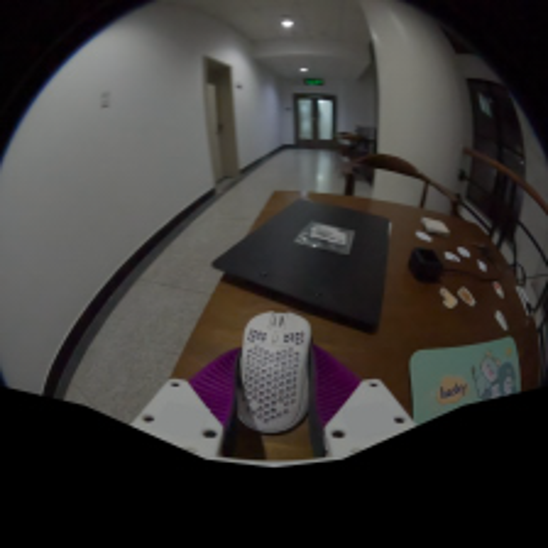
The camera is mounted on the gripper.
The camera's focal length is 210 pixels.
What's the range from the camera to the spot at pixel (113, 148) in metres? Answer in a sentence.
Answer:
Its depth is about 1.02 metres.
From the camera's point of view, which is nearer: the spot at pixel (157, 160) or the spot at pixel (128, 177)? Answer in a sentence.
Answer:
The spot at pixel (128, 177) is closer.
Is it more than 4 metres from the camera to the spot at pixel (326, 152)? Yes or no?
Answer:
yes
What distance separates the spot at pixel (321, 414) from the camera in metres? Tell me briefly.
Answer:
Somewhere near 0.08 metres.
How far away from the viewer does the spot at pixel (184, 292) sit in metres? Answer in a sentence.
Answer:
The depth is 1.37 metres.
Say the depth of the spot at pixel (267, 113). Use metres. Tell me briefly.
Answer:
4.24 metres or so.
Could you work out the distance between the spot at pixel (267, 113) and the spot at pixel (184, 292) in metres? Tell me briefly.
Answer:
Looks like 5.02 metres.
